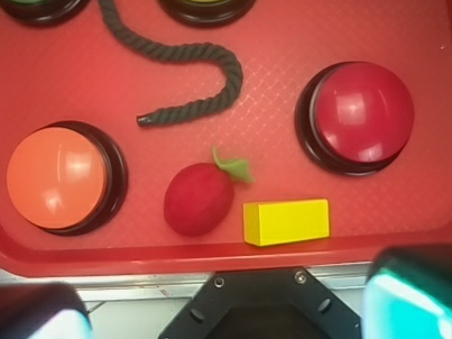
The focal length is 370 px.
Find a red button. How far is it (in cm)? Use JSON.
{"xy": [361, 111], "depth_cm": 25.5}
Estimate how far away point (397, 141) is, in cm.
26.2
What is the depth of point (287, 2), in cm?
30.1
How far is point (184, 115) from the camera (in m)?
0.28
